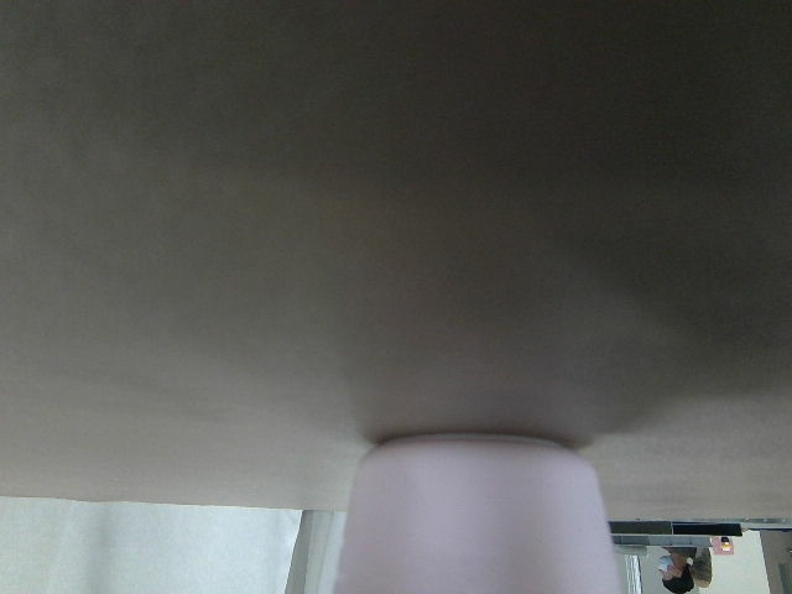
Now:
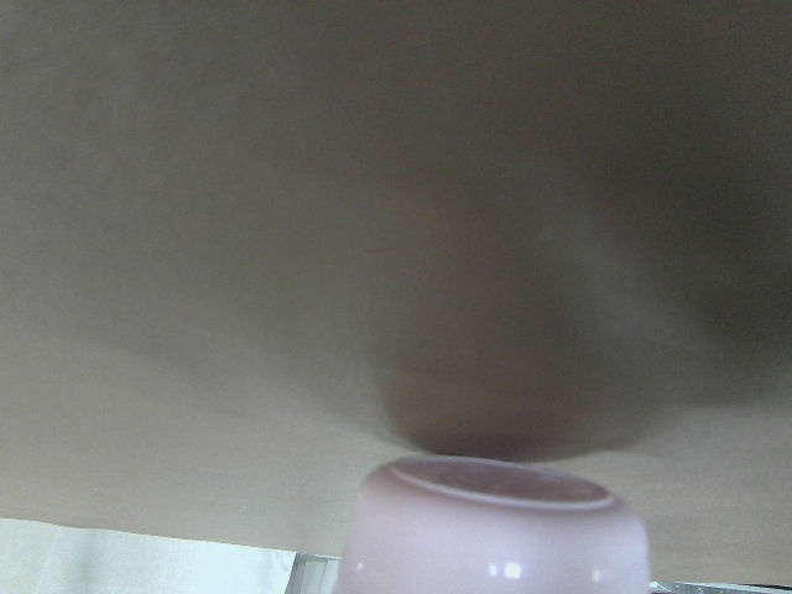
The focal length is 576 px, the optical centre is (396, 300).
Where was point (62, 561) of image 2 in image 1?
[79, 530]
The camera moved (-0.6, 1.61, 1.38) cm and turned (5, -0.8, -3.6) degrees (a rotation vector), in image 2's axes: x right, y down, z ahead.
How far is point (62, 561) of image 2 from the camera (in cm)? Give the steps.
Match in image 1: (79, 530)
Lens distortion: small
Without the rotation = (79, 530) rotated by (-5, 0.8, 3.6) degrees = (62, 567)
Disparity in y = 567 − 561 = 6 px, too small to triangulate
Depth ≈ 104.3 cm
